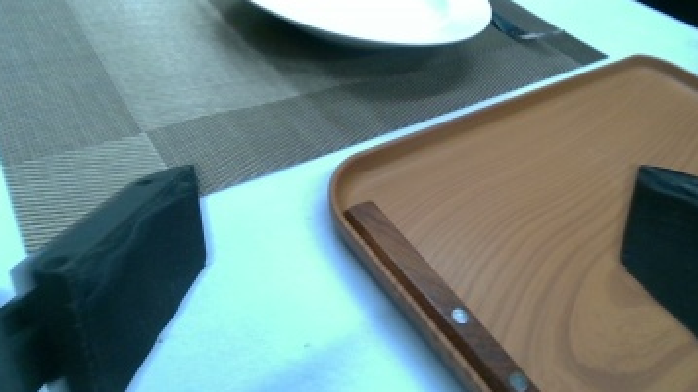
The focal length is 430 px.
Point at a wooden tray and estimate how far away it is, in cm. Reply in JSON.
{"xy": [481, 206], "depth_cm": 21.3}
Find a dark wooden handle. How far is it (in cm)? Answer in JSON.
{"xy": [457, 324], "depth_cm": 14.9}
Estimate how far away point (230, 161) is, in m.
0.20
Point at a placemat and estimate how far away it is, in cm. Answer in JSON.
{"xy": [142, 75], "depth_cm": 24.0}
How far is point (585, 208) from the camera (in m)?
0.23
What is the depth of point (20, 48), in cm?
23.6
